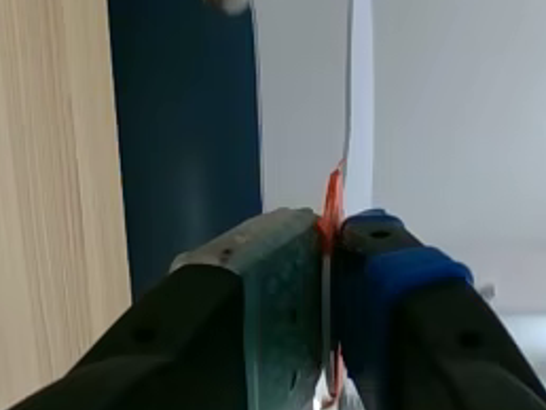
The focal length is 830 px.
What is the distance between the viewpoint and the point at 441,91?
1.797 m

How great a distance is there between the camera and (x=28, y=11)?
1.388 feet

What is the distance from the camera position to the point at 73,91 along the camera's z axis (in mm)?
476

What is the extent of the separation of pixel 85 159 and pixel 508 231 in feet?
7.234

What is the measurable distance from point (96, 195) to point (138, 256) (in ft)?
0.318

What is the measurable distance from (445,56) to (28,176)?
1.349 meters

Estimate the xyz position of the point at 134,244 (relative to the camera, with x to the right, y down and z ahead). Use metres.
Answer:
(-0.093, 0.027, 0.595)

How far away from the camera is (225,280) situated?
0.101 metres

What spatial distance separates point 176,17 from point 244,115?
0.089 meters

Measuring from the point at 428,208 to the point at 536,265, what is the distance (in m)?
0.514

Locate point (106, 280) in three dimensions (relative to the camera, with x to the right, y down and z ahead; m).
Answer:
(-0.099, 0.046, 0.528)

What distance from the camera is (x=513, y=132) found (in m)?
1.940

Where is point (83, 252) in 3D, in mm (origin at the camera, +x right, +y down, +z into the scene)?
(-105, 27, 492)

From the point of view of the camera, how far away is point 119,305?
0.550 metres

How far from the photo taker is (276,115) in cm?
190.0

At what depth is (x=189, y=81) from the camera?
23.46 inches

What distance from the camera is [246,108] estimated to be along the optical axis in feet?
2.065
